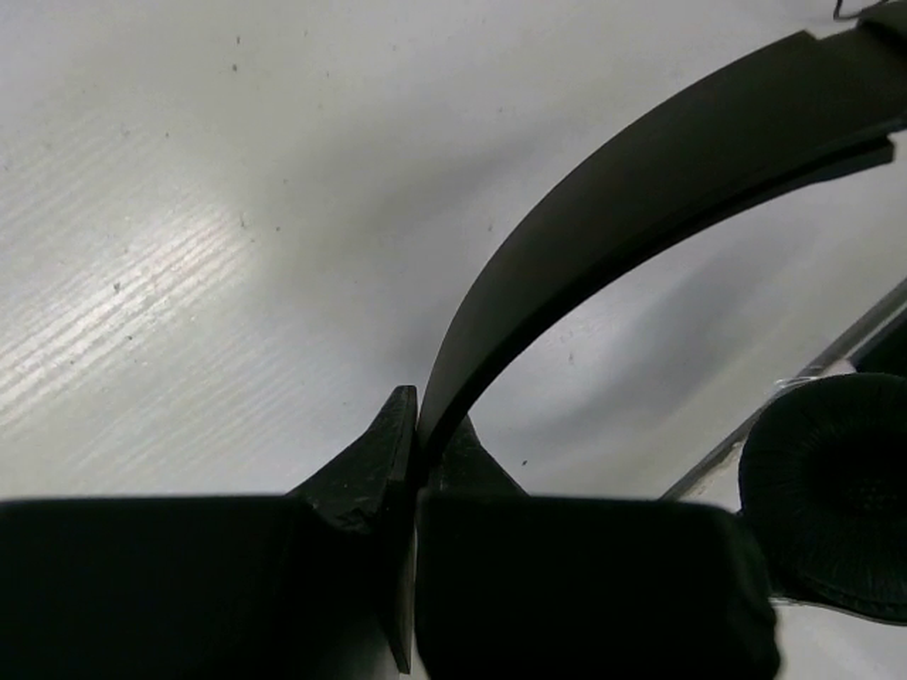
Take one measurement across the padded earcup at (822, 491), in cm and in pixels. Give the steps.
True size ≈ 6.1 cm
Edge pixels: (822, 378), (822, 597)
Size in pixels = 597 - 378 = 219 px
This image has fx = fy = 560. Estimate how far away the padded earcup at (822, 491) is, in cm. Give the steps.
Distance from the camera = focal length * true size / size in pixels = 560 * 6.1 / 219 = 15.6 cm
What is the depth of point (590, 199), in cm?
7.8
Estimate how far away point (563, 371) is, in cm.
28.8
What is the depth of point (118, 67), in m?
0.20
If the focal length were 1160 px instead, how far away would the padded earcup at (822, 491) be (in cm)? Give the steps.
Distance from the camera = focal length * true size / size in pixels = 1160 * 6.1 / 219 = 32.3 cm
